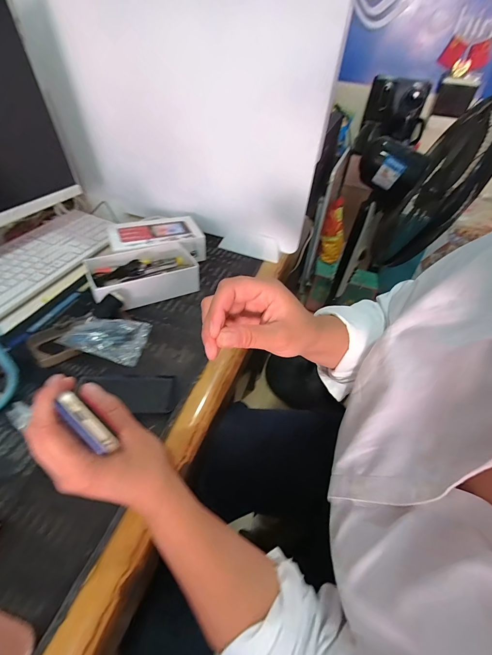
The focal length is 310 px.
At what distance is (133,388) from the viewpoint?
39.1 cm

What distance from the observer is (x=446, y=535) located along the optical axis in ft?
0.690

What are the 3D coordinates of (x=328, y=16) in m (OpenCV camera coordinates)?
(0.119, -0.447, 0.447)

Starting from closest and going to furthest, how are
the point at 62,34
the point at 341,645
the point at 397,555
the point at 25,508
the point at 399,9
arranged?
the point at 397,555
the point at 341,645
the point at 25,508
the point at 62,34
the point at 399,9

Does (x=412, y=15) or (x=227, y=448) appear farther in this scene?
(x=412, y=15)

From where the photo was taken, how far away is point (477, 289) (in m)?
0.245

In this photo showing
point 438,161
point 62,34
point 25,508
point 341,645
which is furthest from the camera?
point 438,161

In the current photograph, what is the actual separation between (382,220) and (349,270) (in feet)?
0.621

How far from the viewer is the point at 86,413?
0.225 metres

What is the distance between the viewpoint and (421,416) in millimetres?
264

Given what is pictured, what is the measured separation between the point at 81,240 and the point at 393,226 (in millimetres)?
818

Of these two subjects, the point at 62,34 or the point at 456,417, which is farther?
the point at 62,34

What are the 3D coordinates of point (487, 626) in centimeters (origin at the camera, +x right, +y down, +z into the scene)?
(13.1, 16.2, 16.8)

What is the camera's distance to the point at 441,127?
161.7 cm

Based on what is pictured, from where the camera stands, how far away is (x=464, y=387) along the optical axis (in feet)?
0.766

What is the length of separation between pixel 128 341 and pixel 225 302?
0.793 feet

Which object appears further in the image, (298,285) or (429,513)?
(298,285)

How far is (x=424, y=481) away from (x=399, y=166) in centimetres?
75.9

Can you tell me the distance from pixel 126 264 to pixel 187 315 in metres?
0.153

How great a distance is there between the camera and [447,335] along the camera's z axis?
256 mm

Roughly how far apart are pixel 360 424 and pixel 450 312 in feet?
0.451

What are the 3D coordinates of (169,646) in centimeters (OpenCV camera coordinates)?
(-11.2, 47.0, 45.8)

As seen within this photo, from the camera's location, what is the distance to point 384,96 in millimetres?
1557
